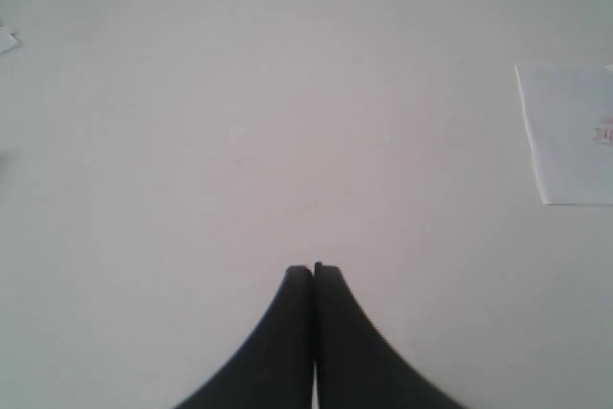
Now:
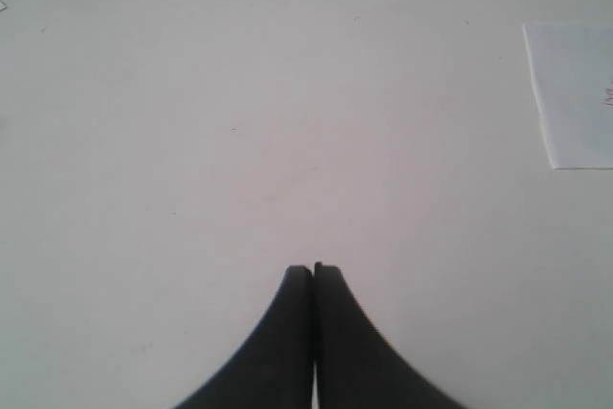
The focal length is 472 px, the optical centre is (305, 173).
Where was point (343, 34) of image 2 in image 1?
[345, 70]
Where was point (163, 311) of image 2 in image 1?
[172, 338]
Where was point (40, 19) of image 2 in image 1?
[56, 52]
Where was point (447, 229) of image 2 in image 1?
[445, 261]
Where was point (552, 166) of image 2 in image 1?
[544, 201]
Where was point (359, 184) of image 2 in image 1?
[360, 216]
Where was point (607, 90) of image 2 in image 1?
[597, 129]
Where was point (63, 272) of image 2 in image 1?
[76, 299]
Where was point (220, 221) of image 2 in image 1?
[228, 251]
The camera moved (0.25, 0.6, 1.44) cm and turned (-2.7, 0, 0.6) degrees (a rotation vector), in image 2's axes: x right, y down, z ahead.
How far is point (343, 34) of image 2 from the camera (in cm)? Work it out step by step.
Same point in image 1: (345, 70)
Lens distortion: small
With the camera's turn undone = (345, 70) rotated by (2.7, 0, -0.6) degrees = (344, 46)
Disparity in y = 46 - 34 = 12 px
Pixels from centre = 46 - 173 = -127 px
Depth = (focal length × move down - pixels from centre × move ahead) / disparity = (472 × 0.6 - (-127) × 1.44) / 12 = (283.2 - (-182.88)) / 12 = 466.08 / 12 = 38.8 cm
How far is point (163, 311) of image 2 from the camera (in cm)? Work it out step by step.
Same point in image 1: (172, 338)
Lens distortion: small
With the camera's turn undone = (172, 338) rotated by (2.7, 0, -0.6) degrees = (176, 315)
Disparity in x = 176 - 163 = 13 px
Pixels from centre = 176 - 305 = -129 px
Depth = (focal length × move right - pixels from centre × move ahead) / disparity = (472 × 0.25 - (-129) × 1.44) / 13 = (118 - (-185.76)) / 13 = 303.76 / 13 = 23.4 cm
